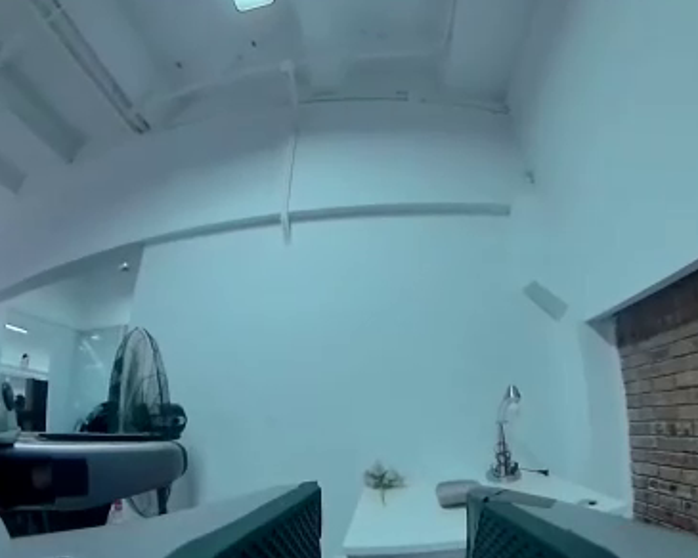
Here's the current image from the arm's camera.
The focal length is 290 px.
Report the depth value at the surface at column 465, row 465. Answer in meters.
about 1.0 metres
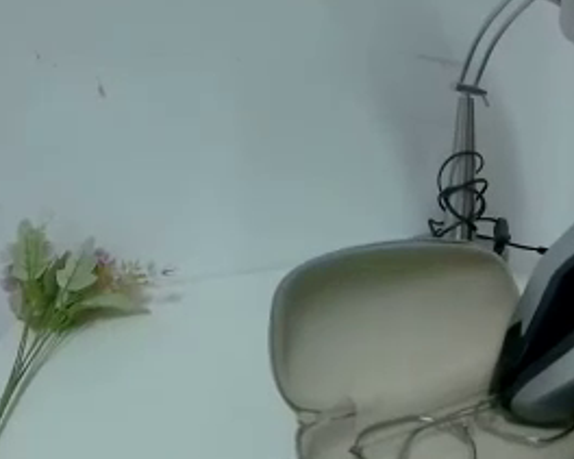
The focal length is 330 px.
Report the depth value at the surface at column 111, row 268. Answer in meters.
about 0.3 metres
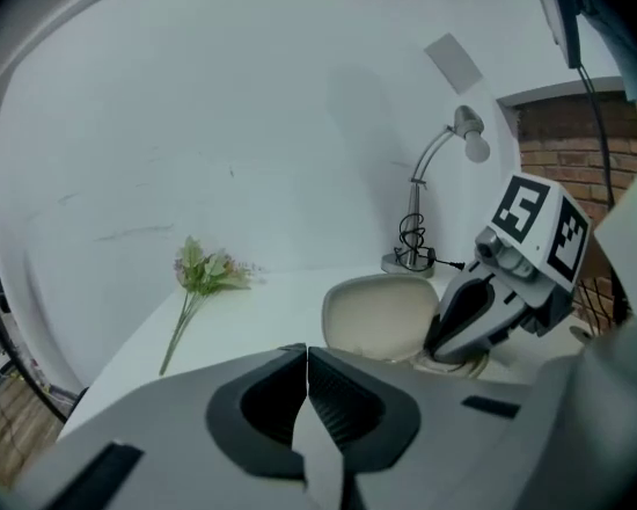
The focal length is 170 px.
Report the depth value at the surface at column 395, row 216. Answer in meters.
about 0.5 metres
